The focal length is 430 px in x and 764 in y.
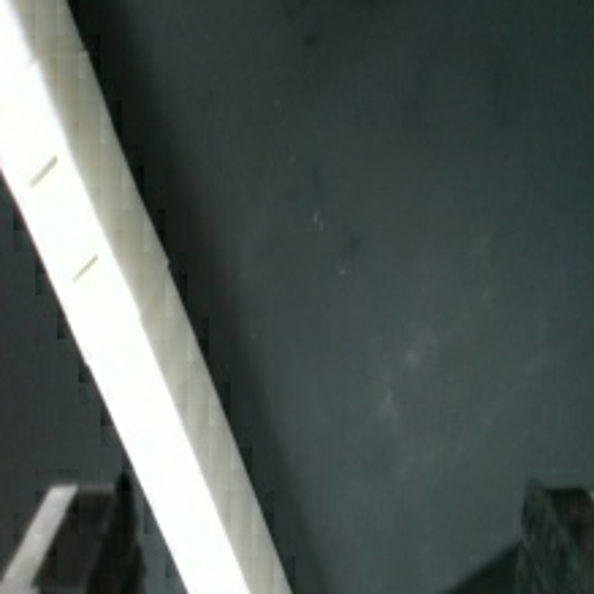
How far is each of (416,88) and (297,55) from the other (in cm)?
4.3

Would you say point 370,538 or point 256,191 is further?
point 370,538

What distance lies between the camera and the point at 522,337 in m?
0.170

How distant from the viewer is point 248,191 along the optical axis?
0.160 meters

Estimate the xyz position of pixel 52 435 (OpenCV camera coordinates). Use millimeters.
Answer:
(-103, 33, 183)

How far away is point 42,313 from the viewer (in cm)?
17.2

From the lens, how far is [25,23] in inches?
4.87

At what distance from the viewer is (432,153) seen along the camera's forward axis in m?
0.156

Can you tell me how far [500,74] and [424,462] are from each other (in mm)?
91

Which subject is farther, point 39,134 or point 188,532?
point 188,532

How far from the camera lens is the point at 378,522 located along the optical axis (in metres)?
0.189

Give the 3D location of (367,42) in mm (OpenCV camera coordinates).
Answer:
(25, -50, 149)

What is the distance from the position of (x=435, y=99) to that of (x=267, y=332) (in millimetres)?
80

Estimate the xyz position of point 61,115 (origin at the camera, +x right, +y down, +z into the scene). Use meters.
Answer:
(-0.070, -0.030, 0.128)

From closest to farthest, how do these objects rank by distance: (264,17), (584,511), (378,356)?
1. (584,511)
2. (264,17)
3. (378,356)

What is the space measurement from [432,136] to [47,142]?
0.413 ft

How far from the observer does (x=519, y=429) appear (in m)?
0.178

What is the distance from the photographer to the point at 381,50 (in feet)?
0.490

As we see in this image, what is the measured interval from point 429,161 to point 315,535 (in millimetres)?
102

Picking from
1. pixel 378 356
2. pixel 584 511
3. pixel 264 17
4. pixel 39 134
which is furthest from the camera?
pixel 378 356

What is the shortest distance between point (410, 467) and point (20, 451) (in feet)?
0.548

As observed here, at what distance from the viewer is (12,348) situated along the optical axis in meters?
0.175
